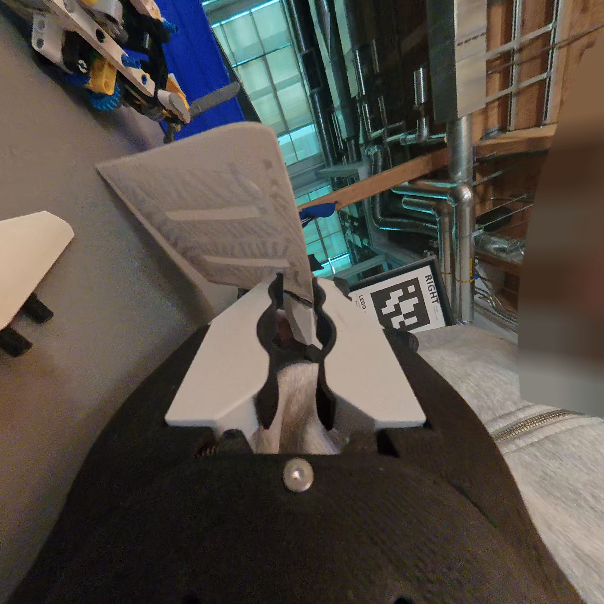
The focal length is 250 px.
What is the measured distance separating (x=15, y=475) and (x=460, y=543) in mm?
99

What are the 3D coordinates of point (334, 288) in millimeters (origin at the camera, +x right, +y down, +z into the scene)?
(16, -6, 119)

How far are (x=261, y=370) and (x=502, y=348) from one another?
320 mm

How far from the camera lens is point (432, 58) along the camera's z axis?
7.129 ft

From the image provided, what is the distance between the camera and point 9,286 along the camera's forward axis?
6.8 cm

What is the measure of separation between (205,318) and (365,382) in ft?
0.580

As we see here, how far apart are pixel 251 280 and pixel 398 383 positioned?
121mm

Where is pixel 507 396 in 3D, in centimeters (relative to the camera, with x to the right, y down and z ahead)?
(17.9, 8.3, 22.1)

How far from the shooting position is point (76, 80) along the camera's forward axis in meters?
0.145

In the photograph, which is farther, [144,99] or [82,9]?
[144,99]

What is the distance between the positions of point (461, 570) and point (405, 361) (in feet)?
0.158

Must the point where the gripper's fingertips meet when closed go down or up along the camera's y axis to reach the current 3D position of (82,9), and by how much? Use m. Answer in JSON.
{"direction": "up", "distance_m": 0.127}

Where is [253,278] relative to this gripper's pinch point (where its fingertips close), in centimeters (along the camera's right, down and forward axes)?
(-3.2, -0.1, 1.4)

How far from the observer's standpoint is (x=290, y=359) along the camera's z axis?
27.0cm

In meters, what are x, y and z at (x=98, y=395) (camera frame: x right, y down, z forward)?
(-0.074, 0.034, 0.092)

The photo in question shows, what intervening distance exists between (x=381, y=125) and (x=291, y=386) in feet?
15.989

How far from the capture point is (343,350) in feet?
0.277

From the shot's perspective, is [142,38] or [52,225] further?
[142,38]

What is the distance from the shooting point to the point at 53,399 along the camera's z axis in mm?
77

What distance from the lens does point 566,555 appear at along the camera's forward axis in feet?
0.412

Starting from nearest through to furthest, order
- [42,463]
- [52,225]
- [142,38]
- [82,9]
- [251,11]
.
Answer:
[42,463]
[52,225]
[82,9]
[142,38]
[251,11]

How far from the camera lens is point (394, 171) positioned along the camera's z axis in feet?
9.109

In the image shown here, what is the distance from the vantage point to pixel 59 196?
112mm

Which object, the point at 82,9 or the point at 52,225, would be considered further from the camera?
the point at 82,9

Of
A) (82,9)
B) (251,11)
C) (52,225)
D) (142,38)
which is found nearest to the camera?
(52,225)

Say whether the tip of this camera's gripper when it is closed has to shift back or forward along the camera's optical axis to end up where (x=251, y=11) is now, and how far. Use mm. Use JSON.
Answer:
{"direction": "forward", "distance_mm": 4763}

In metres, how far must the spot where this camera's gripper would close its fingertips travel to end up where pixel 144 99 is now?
0.180
